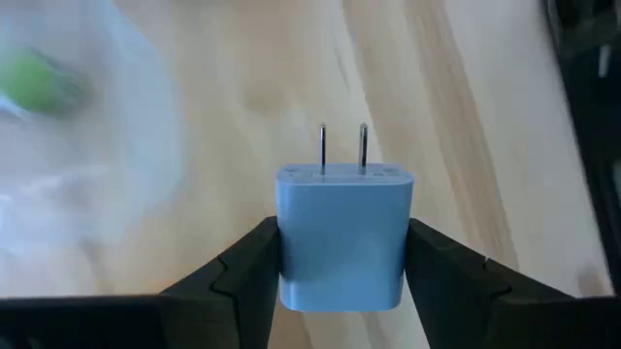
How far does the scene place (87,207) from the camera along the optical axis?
238 millimetres

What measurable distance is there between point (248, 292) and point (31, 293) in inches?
11.00

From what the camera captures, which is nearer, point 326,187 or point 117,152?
point 326,187

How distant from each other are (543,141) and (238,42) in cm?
23.5

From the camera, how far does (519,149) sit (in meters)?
0.23

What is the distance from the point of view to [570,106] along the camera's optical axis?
0.738 ft

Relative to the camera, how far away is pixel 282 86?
0.755ft

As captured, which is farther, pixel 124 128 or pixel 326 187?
pixel 124 128

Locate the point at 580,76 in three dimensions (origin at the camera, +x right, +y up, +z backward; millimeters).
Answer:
(192, 73, -223)

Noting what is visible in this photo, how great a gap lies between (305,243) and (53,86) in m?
0.23

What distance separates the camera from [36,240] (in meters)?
0.24

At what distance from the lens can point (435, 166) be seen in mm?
230

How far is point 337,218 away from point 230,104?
16.8 cm

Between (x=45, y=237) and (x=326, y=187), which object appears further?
(x=45, y=237)

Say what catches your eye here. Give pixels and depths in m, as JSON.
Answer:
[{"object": "pale-blue wall charger", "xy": [342, 236], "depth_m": 0.095}]

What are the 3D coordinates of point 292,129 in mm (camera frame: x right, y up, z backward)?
(-15, 35, -231)

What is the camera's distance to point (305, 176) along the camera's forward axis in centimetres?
9.9

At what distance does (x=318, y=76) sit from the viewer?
0.23 metres
